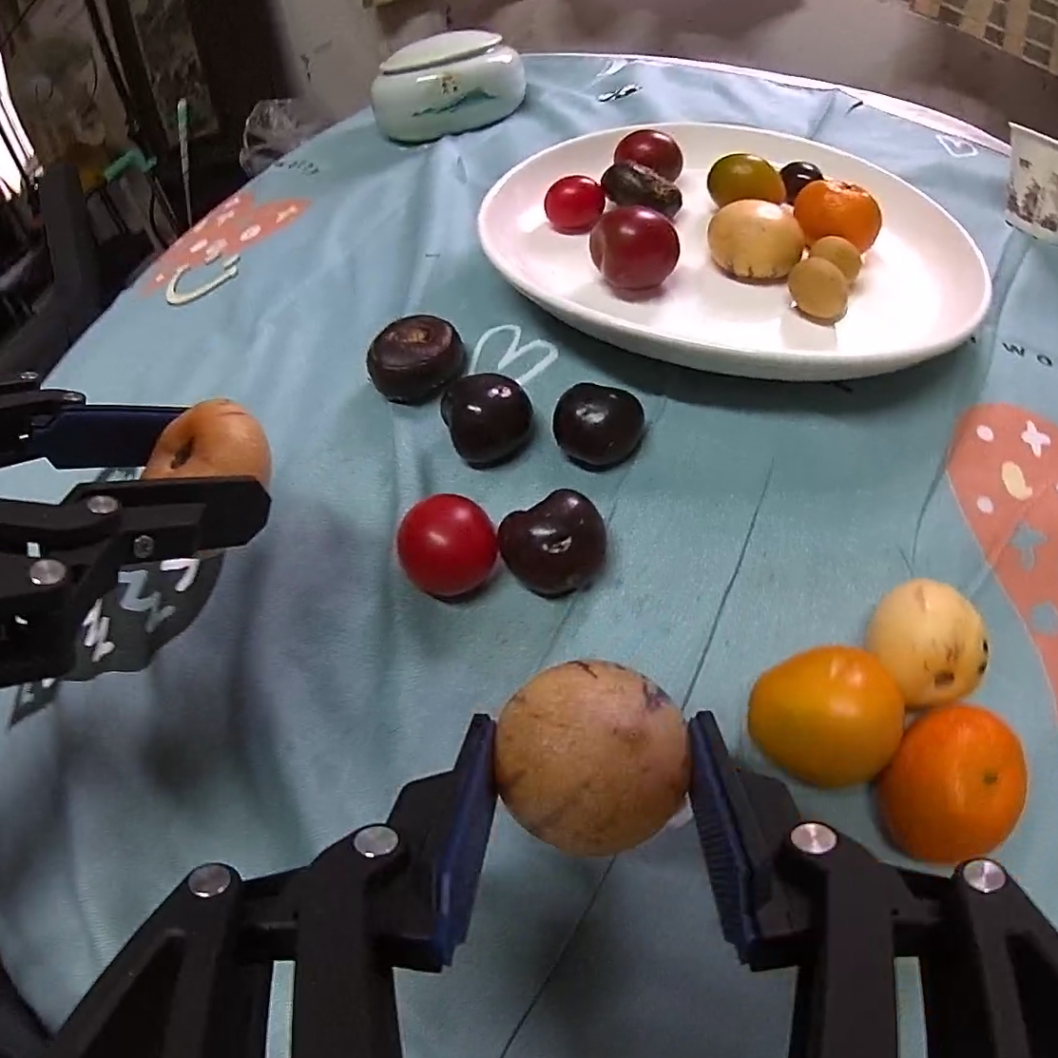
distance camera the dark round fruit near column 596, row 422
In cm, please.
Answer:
roughly 19.3cm
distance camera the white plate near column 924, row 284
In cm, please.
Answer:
roughly 23.3cm
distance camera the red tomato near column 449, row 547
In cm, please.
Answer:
roughly 17.1cm
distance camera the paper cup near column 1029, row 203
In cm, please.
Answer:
roughly 26.5cm
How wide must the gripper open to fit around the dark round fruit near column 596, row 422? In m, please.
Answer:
roughly 0.032m
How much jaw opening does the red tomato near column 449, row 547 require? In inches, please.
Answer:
roughly 1.2in
